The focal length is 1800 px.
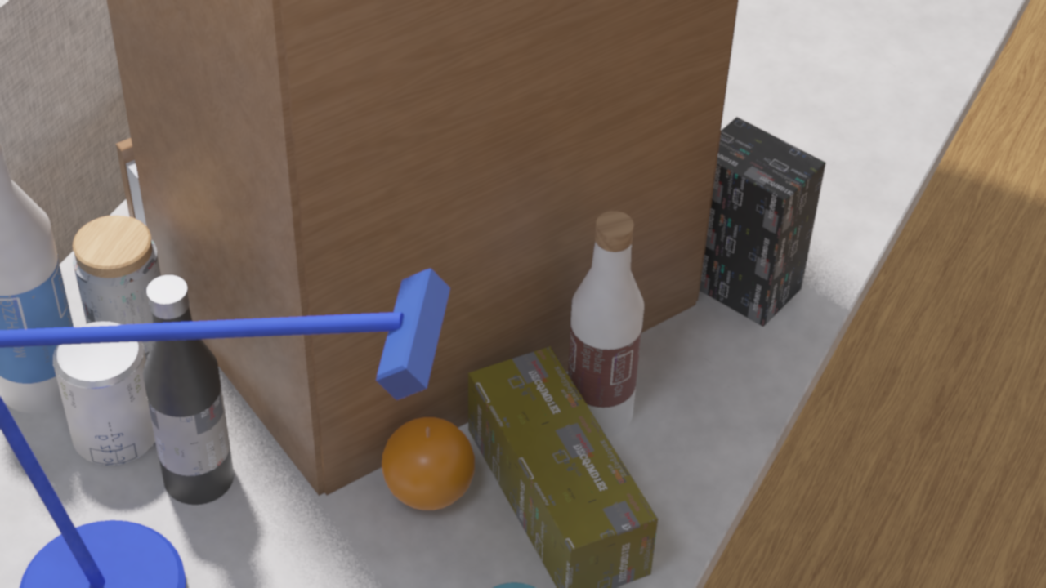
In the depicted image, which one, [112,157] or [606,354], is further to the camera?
[112,157]

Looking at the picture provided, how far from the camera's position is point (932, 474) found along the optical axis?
2.354 metres

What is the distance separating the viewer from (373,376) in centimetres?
146.5

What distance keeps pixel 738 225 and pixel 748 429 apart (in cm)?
18.4

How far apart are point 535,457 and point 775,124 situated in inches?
22.74

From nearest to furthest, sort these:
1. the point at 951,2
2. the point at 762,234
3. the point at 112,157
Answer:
1. the point at 762,234
2. the point at 112,157
3. the point at 951,2

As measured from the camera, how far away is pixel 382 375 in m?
1.143

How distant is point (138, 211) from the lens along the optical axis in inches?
67.48

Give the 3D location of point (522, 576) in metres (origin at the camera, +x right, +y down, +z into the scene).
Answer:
(0.000, 0.232, 1.477)

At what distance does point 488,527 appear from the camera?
151.1cm

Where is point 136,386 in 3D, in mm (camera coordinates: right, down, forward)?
(-321, 77, 1495)

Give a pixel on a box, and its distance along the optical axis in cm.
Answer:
[560, 473], 145.4 cm

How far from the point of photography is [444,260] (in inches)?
56.08

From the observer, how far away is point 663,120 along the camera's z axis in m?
1.483

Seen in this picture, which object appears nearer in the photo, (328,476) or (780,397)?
(328,476)

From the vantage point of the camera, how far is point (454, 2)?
4.104ft

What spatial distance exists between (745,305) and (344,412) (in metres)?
0.417

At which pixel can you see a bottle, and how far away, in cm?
[186,404], 142.7 cm

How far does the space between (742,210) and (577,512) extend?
34.1cm
